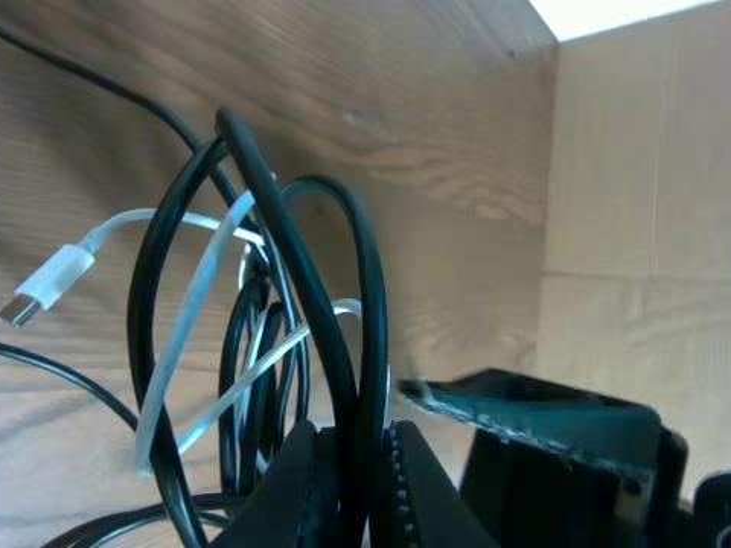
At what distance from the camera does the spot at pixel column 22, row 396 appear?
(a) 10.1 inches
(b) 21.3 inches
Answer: a
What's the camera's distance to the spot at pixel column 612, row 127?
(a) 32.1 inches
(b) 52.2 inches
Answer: a
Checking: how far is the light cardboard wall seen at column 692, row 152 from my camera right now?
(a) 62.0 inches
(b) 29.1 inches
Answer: b
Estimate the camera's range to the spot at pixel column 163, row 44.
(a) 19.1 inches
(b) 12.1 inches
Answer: b
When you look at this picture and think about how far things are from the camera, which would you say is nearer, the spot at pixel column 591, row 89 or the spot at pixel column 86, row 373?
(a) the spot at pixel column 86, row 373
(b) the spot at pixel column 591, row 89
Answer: a
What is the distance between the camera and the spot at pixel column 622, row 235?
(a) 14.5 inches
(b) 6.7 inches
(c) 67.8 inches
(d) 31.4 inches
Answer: d
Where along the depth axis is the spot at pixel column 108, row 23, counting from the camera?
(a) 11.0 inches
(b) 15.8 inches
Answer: a
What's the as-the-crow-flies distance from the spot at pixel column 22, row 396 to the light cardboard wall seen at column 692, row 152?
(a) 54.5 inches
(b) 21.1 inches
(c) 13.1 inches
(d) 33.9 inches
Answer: d
